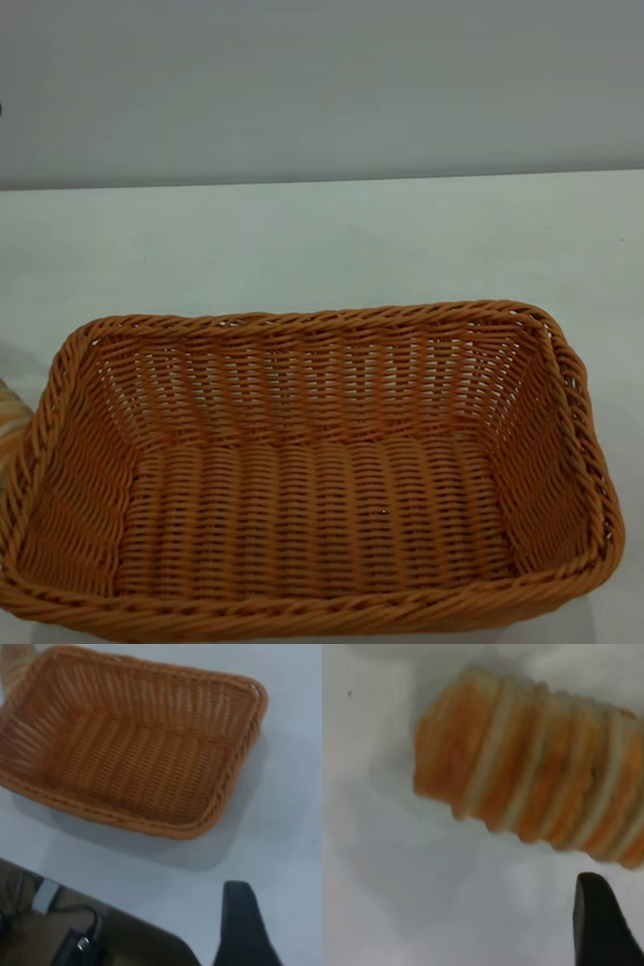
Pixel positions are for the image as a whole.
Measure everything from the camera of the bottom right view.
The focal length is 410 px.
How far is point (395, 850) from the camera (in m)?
0.212
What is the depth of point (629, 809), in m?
0.168
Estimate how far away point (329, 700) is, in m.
0.183
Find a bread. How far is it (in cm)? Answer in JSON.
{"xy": [564, 778], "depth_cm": 16.0}
